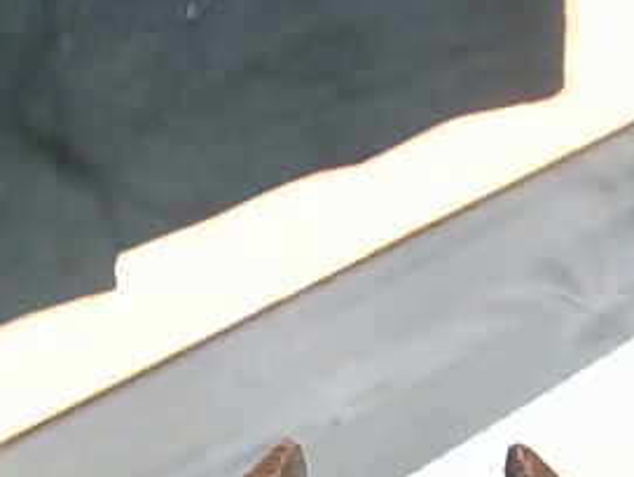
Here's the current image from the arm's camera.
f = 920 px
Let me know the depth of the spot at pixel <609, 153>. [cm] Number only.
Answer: 30.0
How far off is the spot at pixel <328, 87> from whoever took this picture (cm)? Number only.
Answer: 23.4
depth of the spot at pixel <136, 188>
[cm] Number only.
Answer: 22.4
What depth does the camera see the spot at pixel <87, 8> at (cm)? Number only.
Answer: 19.4
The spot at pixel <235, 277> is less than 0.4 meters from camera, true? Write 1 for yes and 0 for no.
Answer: 1
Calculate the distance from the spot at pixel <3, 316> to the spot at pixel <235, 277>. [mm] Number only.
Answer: 61
